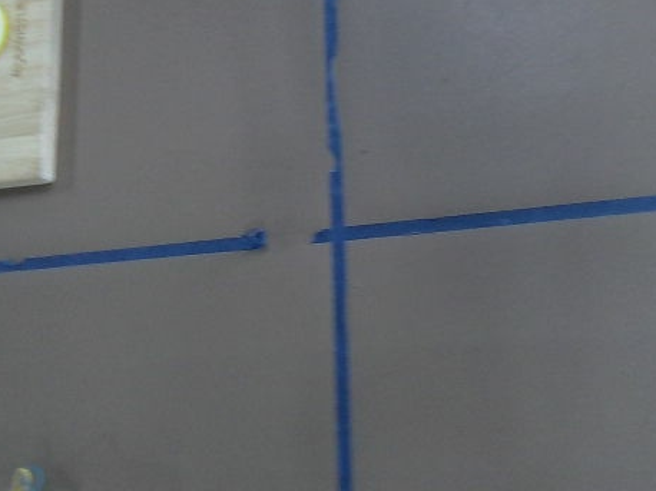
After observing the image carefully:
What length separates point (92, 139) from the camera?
52.3 centimetres

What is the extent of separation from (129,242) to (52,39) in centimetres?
18.3

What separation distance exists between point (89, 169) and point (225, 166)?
0.115 metres

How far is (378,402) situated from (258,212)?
0.519ft

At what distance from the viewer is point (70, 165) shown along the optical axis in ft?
1.722

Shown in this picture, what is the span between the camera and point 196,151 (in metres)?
0.498

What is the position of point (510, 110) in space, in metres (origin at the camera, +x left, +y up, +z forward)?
(-0.122, 0.090, 0.442)

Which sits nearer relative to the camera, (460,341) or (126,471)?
(460,341)

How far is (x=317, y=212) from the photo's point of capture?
468mm

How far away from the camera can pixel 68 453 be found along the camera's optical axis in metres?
0.493

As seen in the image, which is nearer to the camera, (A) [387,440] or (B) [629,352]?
(B) [629,352]

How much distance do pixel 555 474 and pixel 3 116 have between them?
0.484 m

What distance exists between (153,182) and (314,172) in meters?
0.127

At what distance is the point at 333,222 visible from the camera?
46.4cm

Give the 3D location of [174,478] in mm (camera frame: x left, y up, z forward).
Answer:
(109, -165, 470)

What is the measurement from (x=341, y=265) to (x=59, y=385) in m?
0.235

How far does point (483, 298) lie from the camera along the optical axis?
17.01 inches

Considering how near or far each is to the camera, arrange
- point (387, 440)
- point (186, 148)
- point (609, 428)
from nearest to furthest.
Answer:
point (609, 428), point (387, 440), point (186, 148)

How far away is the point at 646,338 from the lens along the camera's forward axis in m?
0.405

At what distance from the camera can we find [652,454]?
0.396 m

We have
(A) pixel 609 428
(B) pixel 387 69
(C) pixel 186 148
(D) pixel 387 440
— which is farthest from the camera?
(C) pixel 186 148

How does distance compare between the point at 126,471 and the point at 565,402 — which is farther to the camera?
the point at 126,471

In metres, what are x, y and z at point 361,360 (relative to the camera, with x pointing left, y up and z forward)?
(-0.023, -0.077, 0.447)
